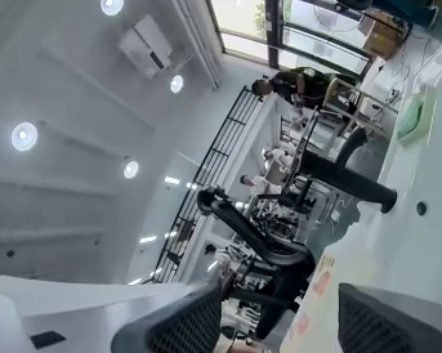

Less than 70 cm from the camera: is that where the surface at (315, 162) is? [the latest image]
yes
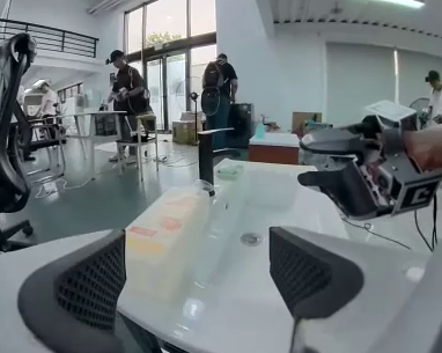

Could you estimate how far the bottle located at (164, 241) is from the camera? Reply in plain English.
It's roughly 23.5 cm from the lens.
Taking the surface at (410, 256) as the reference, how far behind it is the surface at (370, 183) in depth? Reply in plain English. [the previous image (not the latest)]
The gap is 8.1 cm.
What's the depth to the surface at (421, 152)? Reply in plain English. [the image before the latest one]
I'd say 23.0 cm.
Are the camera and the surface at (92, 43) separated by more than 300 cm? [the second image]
yes
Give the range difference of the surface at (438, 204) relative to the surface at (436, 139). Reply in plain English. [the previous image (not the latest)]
I'd say -3.4 cm.
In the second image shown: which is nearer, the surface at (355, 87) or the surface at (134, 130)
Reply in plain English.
That would be the surface at (134, 130).
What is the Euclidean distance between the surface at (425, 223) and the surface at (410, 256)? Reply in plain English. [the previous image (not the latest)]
It comes to 5.6 cm.
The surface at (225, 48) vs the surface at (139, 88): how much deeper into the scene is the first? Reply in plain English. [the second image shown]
The gap is 149.3 cm.
